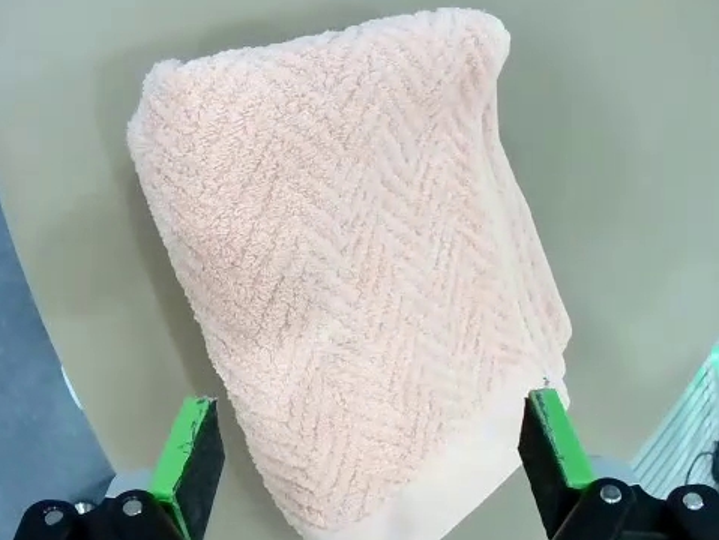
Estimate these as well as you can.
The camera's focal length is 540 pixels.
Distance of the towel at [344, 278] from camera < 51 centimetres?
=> Yes
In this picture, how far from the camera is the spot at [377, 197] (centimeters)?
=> 23 centimetres
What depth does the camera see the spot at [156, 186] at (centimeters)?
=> 20 centimetres
